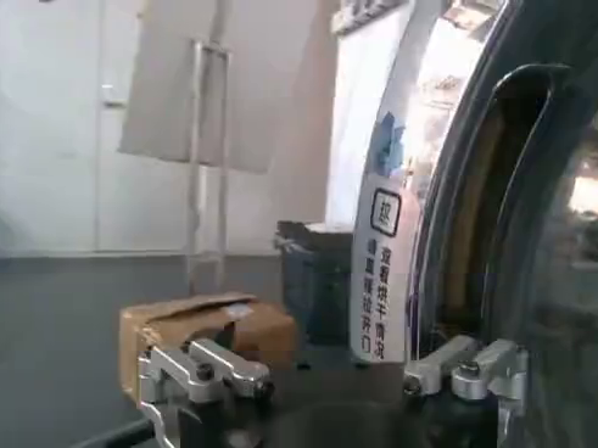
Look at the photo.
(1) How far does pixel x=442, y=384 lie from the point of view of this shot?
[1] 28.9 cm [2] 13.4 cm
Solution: [2]
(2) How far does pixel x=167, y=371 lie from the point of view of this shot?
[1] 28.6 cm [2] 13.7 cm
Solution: [2]
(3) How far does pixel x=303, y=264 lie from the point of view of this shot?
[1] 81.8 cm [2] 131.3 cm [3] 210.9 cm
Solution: [2]
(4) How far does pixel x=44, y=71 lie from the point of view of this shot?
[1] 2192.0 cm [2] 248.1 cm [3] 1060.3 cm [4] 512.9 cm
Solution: [2]
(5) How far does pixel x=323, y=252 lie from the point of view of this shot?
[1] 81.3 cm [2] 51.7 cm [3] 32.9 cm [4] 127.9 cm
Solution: [4]
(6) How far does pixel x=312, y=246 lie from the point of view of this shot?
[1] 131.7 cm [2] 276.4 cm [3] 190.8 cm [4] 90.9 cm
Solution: [1]
